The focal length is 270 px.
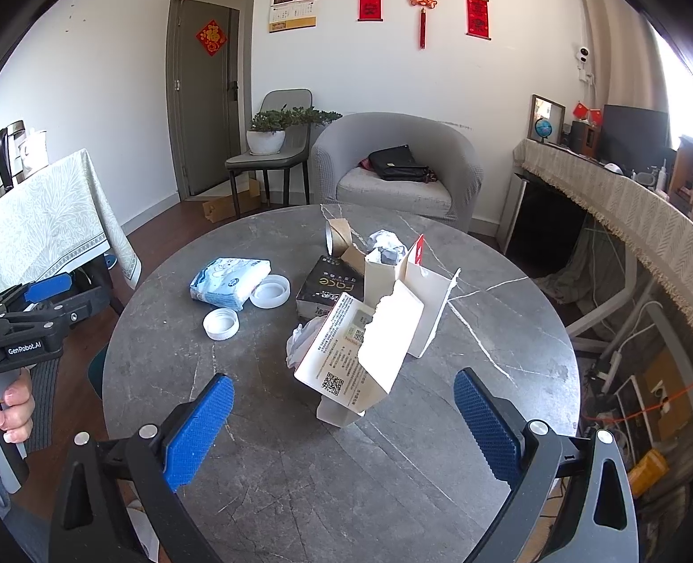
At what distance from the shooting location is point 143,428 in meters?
0.058

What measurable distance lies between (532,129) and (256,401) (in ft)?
5.929

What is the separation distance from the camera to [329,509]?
110 millimetres

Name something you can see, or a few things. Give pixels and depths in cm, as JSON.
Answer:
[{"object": "torn white box", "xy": [366, 349], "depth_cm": 12.3}, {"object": "black box", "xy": [328, 291], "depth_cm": 22.9}, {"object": "paper wad", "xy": [386, 244], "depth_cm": 26.1}, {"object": "table", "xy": [300, 483], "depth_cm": 12.2}, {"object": "tape roll", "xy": [337, 235], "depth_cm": 28.6}]

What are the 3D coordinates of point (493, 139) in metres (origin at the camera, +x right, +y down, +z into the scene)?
(0.869, -0.851, 1.288)

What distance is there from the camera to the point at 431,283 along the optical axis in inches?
6.66

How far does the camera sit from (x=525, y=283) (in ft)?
0.962

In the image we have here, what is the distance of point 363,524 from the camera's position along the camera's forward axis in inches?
4.05

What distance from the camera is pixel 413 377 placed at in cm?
18.7

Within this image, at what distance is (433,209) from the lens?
1.047 meters

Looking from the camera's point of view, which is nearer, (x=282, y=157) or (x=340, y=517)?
(x=340, y=517)

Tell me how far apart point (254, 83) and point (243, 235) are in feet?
5.626

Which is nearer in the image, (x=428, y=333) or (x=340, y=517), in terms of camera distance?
(x=340, y=517)

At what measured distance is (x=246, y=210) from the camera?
1756 mm

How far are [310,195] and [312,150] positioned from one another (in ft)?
2.508

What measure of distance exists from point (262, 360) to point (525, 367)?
0.717 feet

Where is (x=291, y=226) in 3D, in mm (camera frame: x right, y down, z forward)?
(-79, -80, 384)

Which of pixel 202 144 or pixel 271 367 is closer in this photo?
pixel 271 367
